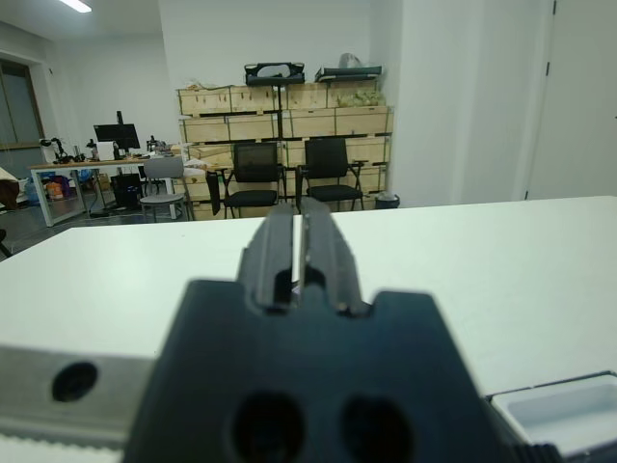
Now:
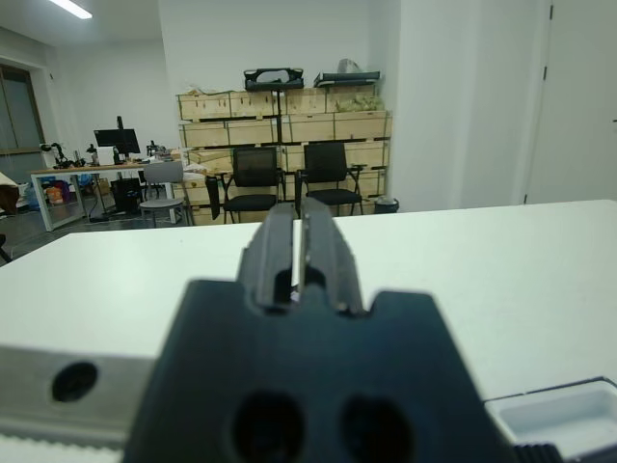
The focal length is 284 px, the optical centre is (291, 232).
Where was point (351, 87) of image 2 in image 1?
[352, 82]
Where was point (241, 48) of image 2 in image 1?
[241, 42]
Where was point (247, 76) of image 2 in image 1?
[247, 71]
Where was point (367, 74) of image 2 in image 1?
[369, 69]
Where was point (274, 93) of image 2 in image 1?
[274, 87]
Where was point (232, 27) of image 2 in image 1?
[233, 21]
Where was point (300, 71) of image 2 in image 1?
[301, 66]
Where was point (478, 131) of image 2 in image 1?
[480, 127]
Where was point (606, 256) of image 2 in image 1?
[610, 251]
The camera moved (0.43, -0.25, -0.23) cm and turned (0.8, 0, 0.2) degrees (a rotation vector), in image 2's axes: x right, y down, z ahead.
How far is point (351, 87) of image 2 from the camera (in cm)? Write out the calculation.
In image 1: (352, 82)
Lens distortion: small
Without the rotation = (352, 82) rotated by (-0.8, 0, -0.2) degrees = (351, 87)
Parallax in x = 351 - 351 = 0 px, too small to triangulate
Estimated depth ≈ 265.5 cm
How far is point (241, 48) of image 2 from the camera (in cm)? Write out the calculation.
In image 1: (241, 42)
Lens distortion: small
Without the rotation = (241, 42) rotated by (-0.8, 0, -0.2) degrees = (241, 48)
Parallax in x = 241 - 241 = 0 px, too small to triangulate
Estimated depth ≈ 282.7 cm
